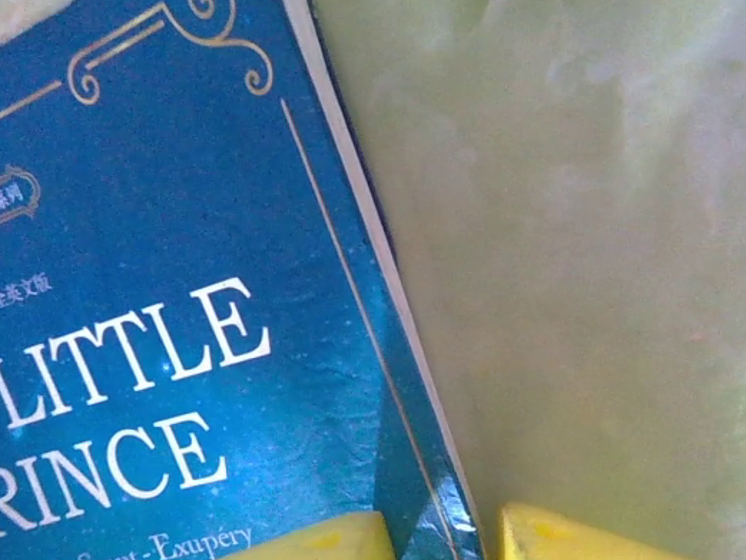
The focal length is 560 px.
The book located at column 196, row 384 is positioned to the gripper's left.
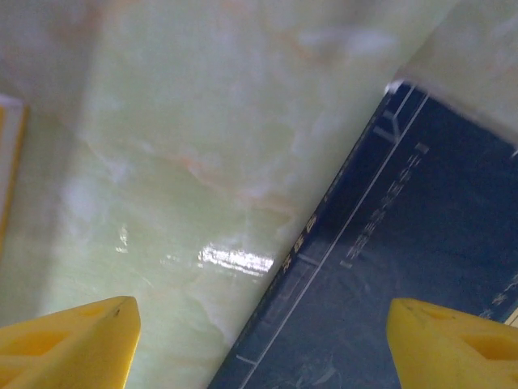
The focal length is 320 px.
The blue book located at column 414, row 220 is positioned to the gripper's right.
